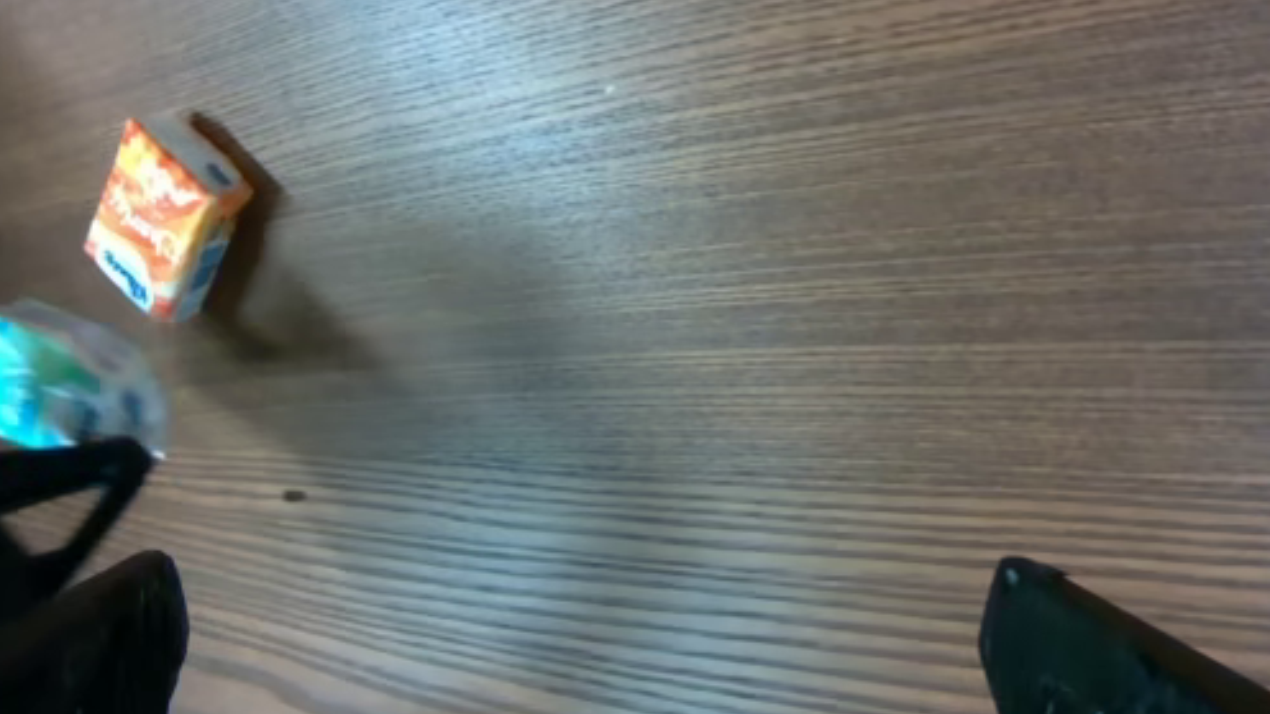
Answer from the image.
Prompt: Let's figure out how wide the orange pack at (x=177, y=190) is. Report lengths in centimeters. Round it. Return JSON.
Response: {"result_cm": 5}

